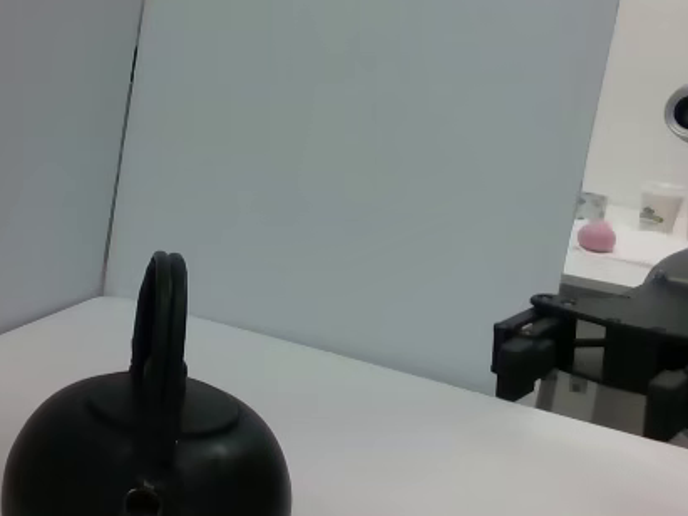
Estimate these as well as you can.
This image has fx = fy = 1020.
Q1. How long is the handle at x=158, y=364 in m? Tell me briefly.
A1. I'd say 0.083m.

